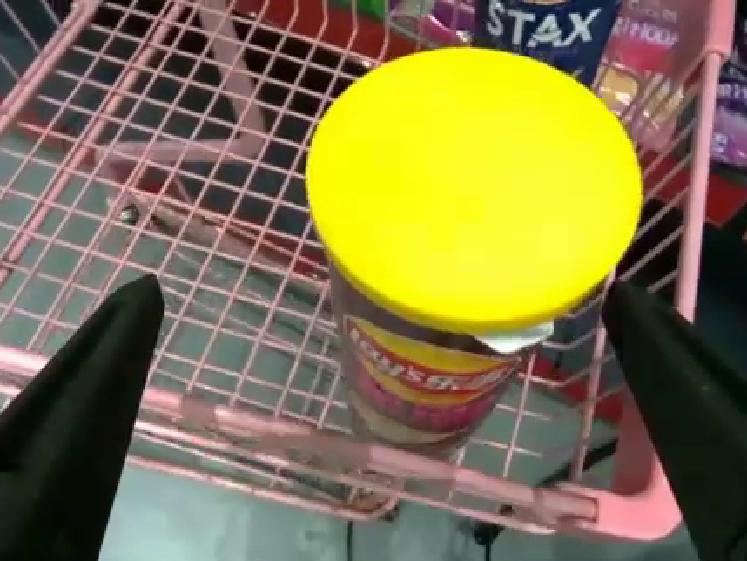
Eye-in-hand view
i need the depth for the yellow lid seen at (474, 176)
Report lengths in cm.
Its depth is about 12 cm.
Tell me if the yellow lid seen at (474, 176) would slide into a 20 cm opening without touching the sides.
Yes.
